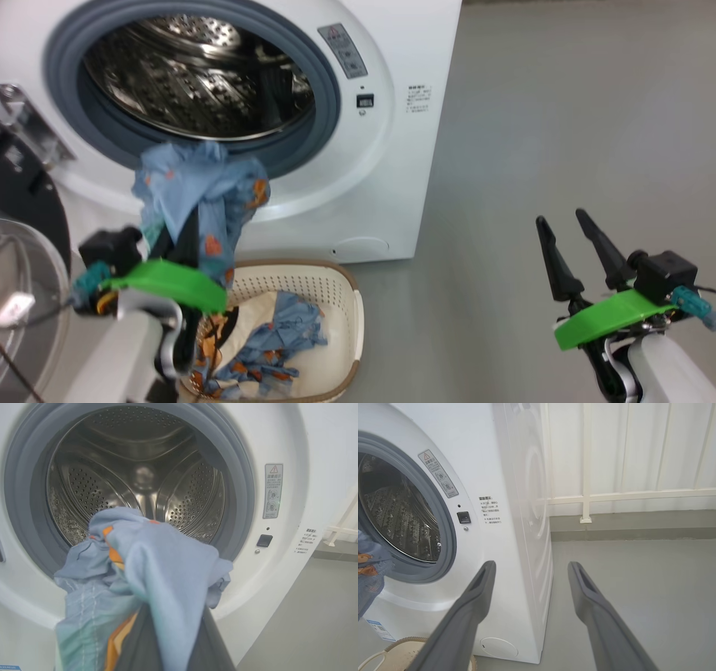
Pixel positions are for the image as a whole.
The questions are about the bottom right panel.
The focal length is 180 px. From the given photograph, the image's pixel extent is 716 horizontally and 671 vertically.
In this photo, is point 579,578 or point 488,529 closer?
point 579,578

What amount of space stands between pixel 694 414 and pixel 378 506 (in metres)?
1.402

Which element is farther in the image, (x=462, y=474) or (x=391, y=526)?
(x=391, y=526)

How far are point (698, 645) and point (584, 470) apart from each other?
94.8cm

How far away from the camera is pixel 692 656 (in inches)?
18.90

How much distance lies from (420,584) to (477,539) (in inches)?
9.55

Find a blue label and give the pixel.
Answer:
(378, 628)

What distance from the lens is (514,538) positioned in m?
0.316

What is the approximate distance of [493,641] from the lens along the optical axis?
0.467m

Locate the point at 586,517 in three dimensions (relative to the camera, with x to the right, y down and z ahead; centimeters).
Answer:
(32.2, -12.9, 123.6)

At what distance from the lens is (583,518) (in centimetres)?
123.4

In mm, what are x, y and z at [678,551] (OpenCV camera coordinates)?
(709, 75, 935)

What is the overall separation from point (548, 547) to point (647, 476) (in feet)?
2.604

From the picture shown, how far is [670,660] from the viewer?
1.569 feet

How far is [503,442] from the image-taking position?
0.273 meters

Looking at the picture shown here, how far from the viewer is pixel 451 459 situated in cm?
27.2

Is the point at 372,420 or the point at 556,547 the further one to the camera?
the point at 556,547

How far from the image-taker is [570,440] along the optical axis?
1.082m
